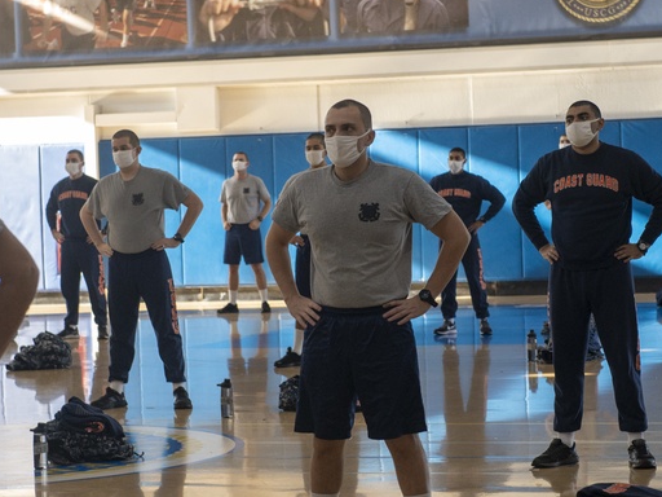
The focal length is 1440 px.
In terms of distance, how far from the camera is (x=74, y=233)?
19.2m

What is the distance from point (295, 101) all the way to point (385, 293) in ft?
69.8

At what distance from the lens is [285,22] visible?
27026mm

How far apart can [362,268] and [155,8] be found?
2156cm

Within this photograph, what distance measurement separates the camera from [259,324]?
22250 mm

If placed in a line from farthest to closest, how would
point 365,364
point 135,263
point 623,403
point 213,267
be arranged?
point 213,267, point 135,263, point 623,403, point 365,364

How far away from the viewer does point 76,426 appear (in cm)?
1040

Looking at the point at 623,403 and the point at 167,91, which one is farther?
the point at 167,91

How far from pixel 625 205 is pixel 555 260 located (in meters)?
0.58

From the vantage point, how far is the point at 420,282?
86.1ft

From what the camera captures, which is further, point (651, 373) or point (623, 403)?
point (651, 373)

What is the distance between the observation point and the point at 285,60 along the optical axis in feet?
88.7

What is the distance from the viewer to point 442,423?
465 inches

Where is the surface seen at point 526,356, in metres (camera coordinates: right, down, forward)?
(2.23, 1.23, 16.31)

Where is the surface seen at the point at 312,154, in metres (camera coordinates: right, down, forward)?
(-0.20, -1.03, 15.88)

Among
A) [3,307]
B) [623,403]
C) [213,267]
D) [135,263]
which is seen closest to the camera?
[3,307]

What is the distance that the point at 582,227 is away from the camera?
9.42m

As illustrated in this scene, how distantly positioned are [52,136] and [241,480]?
1995 cm

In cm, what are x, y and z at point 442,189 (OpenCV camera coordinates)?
(140, -74, 1807)

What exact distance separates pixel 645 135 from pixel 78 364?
42.0ft

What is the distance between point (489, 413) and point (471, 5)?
15.2m

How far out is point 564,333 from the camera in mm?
9515
